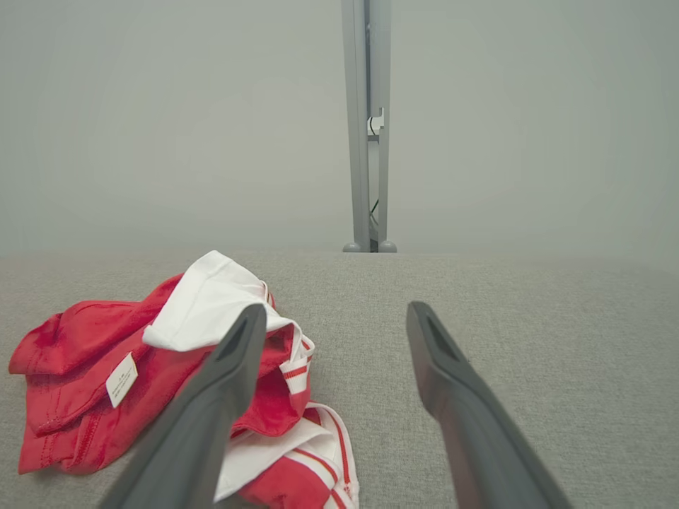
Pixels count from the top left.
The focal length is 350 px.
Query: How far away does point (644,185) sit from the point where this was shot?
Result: I'd estimate 630 millimeters.
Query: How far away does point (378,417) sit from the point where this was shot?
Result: I'd estimate 229 millimeters.
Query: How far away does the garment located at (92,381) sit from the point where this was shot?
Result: I'd estimate 233 millimeters.
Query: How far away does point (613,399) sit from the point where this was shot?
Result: I'd estimate 237 millimeters.
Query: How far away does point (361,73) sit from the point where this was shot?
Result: I'd estimate 622 millimeters.
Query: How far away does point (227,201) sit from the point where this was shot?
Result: I'd estimate 745 millimeters.
